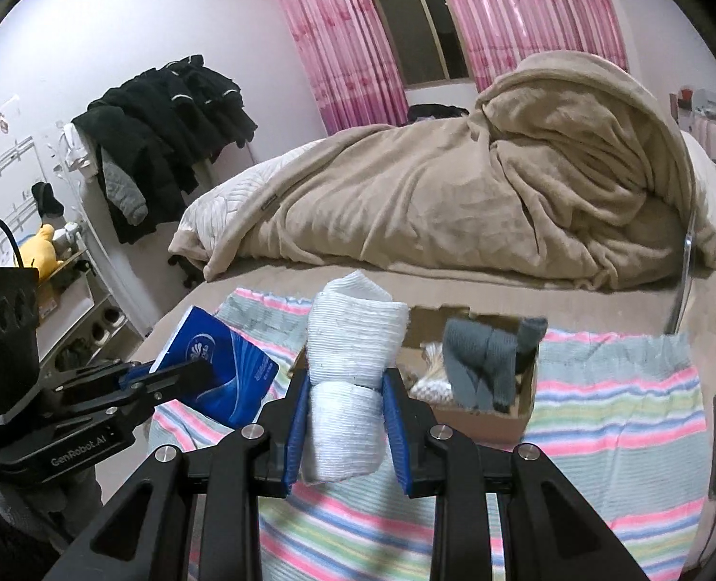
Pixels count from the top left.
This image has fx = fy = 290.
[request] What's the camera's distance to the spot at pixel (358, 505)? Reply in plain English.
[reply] In this image, the depth of the spot at pixel (358, 505) is roughly 234mm.
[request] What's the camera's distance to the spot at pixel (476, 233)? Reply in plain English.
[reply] In this image, the depth of the spot at pixel (476, 233) is roughly 456mm.
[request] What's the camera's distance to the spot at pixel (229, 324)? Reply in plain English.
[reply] In this image, the depth of the spot at pixel (229, 324) is roughly 499mm.
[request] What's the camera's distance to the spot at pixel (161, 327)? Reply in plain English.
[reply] In this image, the depth of the spot at pixel (161, 327) is roughly 637mm.
